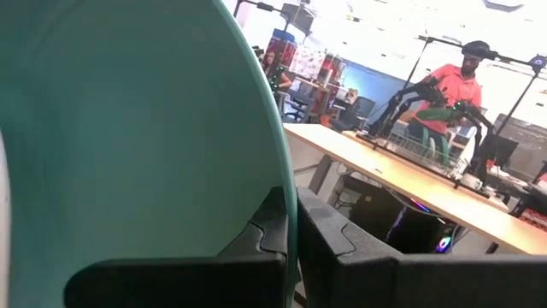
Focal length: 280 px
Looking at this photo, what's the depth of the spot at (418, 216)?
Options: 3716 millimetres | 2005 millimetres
2005 millimetres
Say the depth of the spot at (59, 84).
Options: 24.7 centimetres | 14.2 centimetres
14.2 centimetres
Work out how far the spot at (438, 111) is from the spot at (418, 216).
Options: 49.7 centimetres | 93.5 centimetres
93.5 centimetres
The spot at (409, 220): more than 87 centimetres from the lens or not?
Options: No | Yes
Yes
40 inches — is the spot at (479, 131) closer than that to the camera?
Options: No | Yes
No
